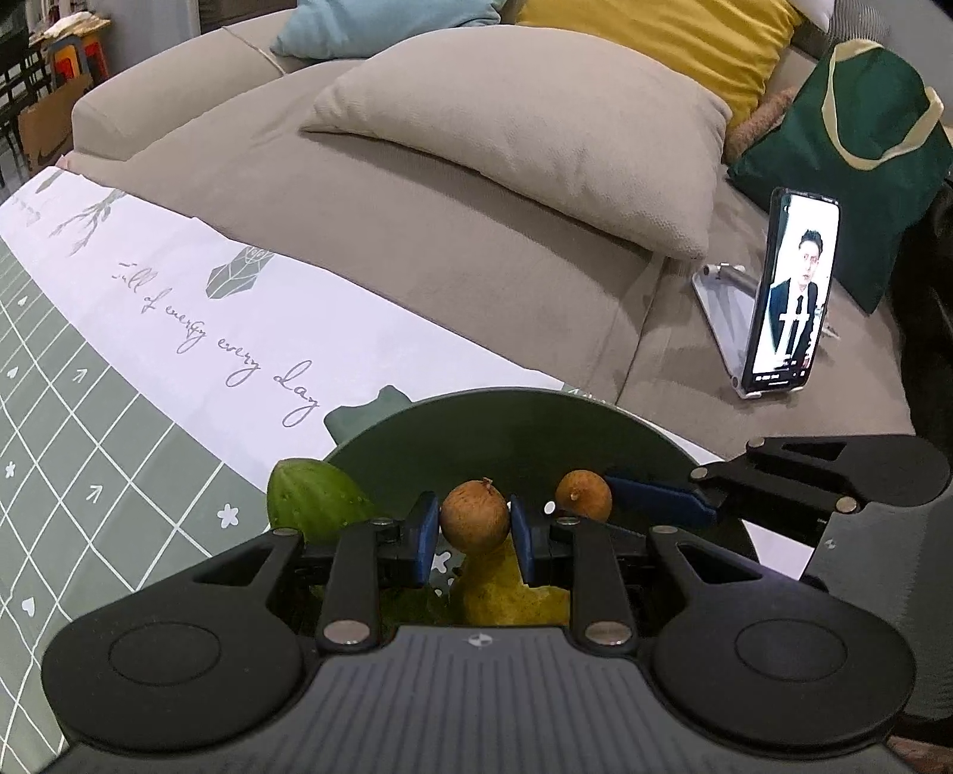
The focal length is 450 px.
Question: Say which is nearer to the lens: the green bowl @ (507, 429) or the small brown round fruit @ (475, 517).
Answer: Looks like the small brown round fruit.

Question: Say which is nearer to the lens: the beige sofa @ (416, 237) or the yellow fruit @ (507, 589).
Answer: Looks like the yellow fruit.

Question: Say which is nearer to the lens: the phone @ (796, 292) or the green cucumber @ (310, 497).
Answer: Looks like the green cucumber.

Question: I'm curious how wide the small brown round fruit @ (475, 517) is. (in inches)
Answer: Somewhere near 0.9 in.

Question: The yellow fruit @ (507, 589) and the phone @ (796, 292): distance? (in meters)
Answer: It comes to 0.275 m.

